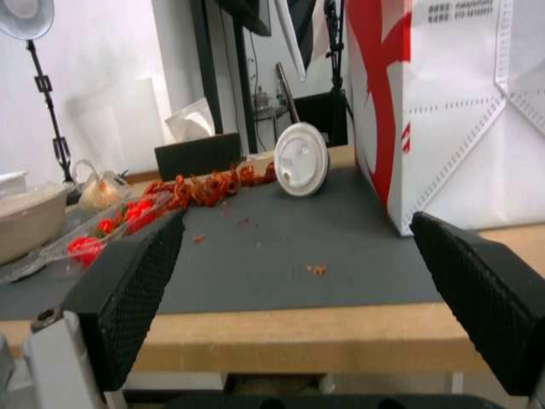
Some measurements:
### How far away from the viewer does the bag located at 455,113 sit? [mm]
Roughly 253 millimetres.

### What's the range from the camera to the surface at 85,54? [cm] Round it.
Roughly 87 centimetres.

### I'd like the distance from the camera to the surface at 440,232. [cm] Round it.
Around 10 centimetres.

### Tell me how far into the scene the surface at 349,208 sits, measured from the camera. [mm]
Maybe 379 millimetres.

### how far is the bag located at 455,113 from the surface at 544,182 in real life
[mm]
roughly 97 millimetres

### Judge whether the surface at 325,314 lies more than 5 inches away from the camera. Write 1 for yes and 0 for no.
1

